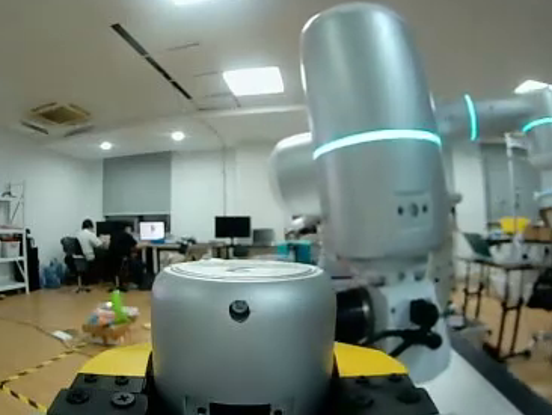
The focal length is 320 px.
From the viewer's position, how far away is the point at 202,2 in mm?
1947

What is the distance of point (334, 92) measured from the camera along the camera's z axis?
7.94 inches

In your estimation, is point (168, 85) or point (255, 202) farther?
point (255, 202)

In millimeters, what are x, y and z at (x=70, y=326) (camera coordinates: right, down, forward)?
(-2050, 1216, 2571)

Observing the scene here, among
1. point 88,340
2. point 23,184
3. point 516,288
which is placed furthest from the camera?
point 23,184

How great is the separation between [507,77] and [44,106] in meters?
5.727

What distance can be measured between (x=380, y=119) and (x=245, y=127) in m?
4.565

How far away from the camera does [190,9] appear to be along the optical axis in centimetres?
201.5

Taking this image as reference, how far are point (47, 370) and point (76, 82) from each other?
284.5 centimetres

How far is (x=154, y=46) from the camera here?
2.434m

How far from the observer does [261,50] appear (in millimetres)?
2740

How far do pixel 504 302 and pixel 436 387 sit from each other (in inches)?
74.97

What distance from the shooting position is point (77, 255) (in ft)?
14.275

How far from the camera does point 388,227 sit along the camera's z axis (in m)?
0.184

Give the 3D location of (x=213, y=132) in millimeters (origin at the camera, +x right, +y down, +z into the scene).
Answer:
(-941, -1151, 4705)

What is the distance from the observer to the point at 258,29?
2390mm

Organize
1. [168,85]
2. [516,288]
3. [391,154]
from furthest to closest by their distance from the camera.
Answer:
1. [168,85]
2. [516,288]
3. [391,154]

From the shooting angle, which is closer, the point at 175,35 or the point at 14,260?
the point at 175,35

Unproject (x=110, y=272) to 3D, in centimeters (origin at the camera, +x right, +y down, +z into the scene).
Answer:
(-267.4, 106.8, 464.0)

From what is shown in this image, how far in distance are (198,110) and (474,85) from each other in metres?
3.620

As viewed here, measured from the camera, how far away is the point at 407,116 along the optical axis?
18.8 centimetres

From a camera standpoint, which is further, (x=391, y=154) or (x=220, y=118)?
(x=220, y=118)

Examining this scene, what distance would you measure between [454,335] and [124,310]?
2.727 meters
